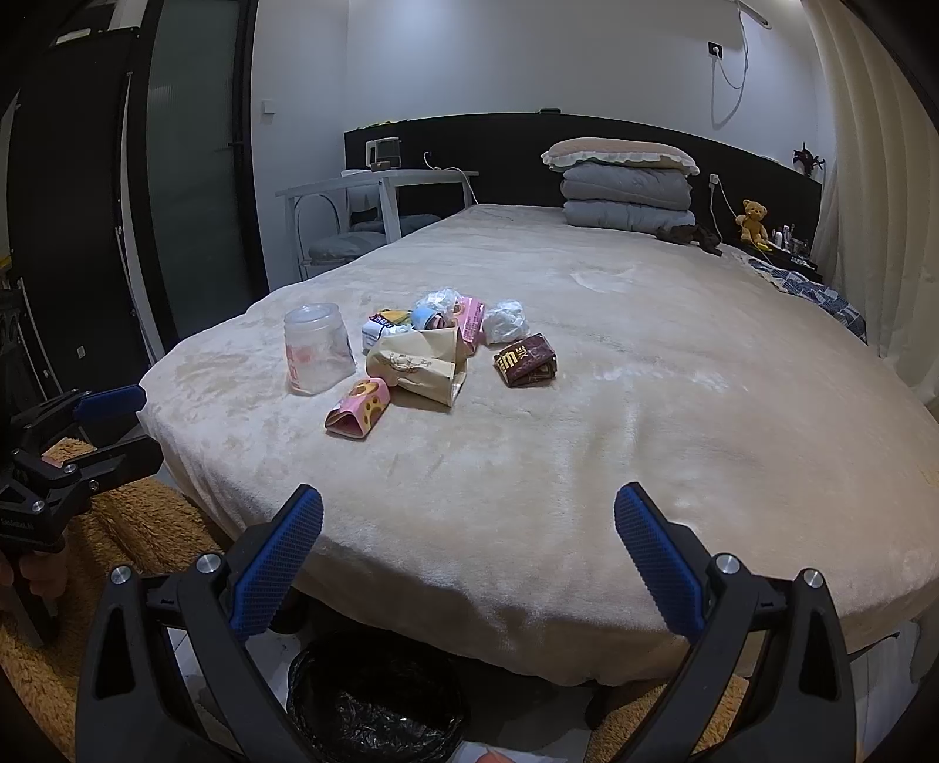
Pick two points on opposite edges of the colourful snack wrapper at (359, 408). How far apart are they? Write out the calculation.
True span ≈ 3.4 cm
Edge pixels: (345, 397), (376, 421)
Span in pixels = sqrt((376 - 345)^2 + (421 - 397)^2) = 39 px
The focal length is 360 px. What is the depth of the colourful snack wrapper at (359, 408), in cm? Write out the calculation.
Distance = focal length * true span / span in pixels = 360 * 3.4 / 39 = 31.4 cm
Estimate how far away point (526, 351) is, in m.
0.35
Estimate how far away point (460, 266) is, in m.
0.69
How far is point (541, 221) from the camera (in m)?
1.43
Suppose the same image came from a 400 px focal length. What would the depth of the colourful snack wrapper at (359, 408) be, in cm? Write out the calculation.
Distance = focal length * true span / span in pixels = 400 * 3.4 / 39 = 34.9 cm
